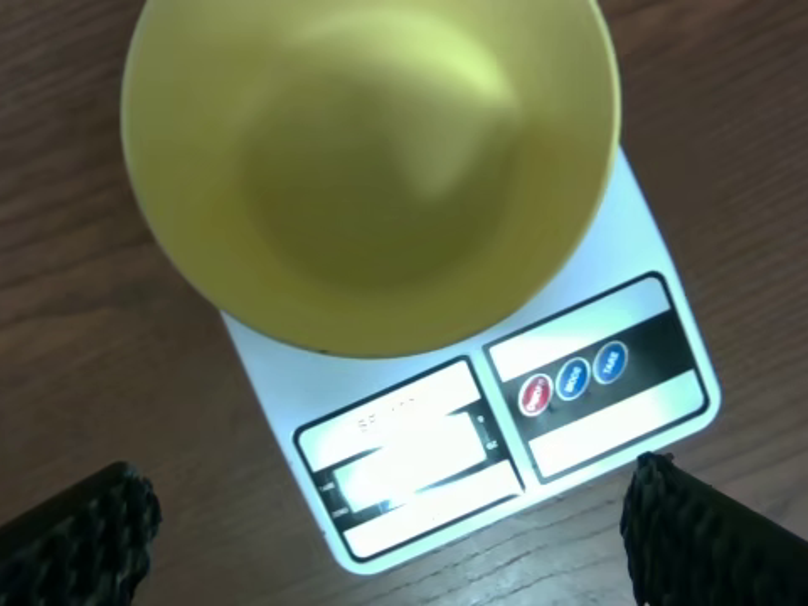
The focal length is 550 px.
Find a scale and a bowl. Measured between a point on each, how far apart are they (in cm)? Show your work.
Scale: pixel (642, 209), depth ~ 19.0 cm
Bowl: pixel (374, 160), depth ~ 17.5 cm
Gap in the image plane ~ 9.4 cm
Depth gap = 19.0 - 17.5 = 1.5 cm
Distance = sqrt(gap in the image plane**2 + depth gap**2) = sqrt(9.4**2 + 1.5**2) = 9.5 cm
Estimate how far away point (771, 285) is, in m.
0.212
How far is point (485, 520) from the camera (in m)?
0.197
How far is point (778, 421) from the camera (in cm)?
21.1
